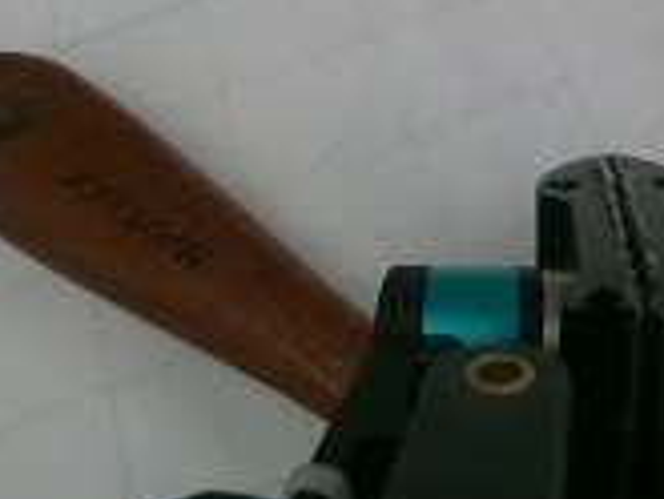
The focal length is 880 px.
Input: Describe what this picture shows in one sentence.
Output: A brown wooden handle with dark lettering lies on a pale surface with faint grid lines, next to a black gripper with a teal metallic part.
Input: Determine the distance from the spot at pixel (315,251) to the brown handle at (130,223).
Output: I'd say 1.0 inches.
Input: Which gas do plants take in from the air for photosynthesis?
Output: Carbon dioxide
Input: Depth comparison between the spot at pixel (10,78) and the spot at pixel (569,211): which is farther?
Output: The spot at pixel (10,78) is further away.
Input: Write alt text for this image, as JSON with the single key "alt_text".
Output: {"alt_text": "Blurry close-up of a brown wooden handle beside a black and teal robotic gripper, over a white surface with faint lines."}
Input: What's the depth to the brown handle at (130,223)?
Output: Approximately 4.8 inches.
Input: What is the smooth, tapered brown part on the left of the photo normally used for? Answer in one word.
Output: Holding
